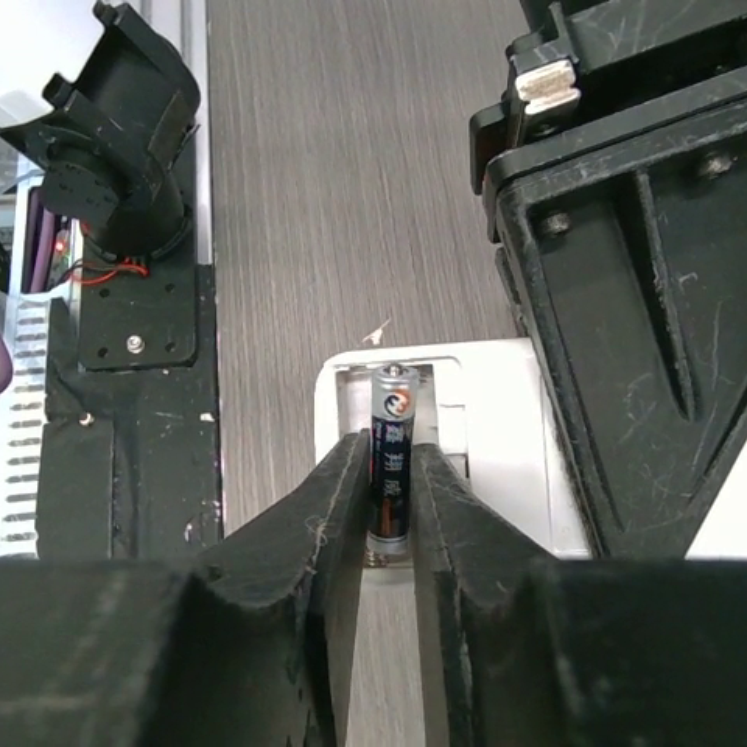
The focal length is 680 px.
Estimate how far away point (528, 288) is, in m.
0.122
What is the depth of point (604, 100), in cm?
11.8
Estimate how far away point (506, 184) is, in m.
0.118
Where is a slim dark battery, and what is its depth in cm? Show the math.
Location: (392, 377)
Edges: (390, 555), (395, 365)
Apparent span = √((395 - 390)² + (555 - 365)²) = 190 px
Actual span ≈ 4.0 cm
Distance = focal length × actual span / apparent span = 680 × 4.0 / 190 = 14.3 cm
